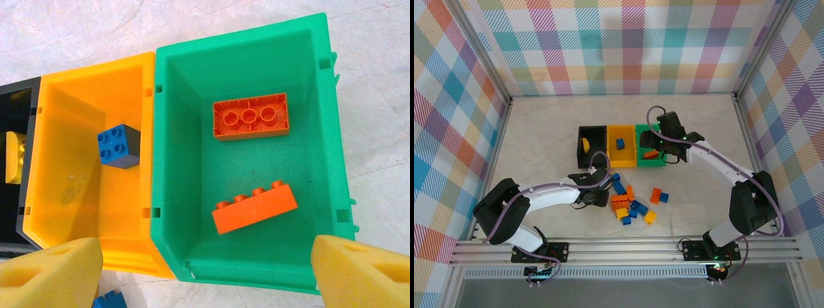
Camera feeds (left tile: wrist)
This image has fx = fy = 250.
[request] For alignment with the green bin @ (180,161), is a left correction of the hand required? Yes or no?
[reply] Yes
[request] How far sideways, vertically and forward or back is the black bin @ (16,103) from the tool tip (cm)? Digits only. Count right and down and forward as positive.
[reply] (-21, +0, +20)
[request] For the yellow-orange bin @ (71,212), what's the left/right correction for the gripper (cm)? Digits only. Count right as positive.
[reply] -13
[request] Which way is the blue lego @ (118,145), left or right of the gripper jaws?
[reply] left
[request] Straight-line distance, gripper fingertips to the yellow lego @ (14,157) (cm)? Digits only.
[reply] 30
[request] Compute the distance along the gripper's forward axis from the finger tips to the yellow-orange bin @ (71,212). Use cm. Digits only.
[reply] 12
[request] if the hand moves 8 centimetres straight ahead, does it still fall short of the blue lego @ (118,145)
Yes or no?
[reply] Yes
